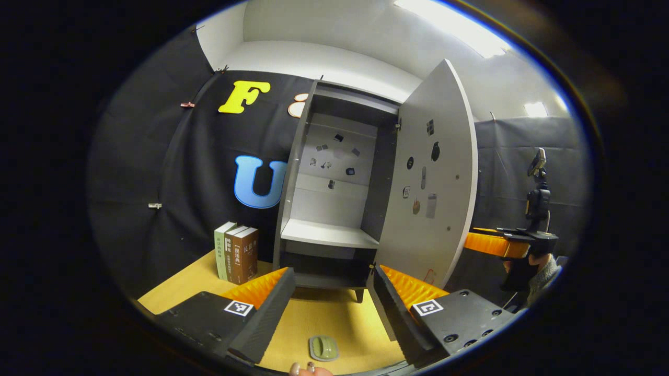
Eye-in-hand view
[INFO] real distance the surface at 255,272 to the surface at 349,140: 887 millimetres.
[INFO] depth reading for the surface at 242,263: 520 millimetres.
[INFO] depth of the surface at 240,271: 513 millimetres.
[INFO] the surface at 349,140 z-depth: 829 millimetres.
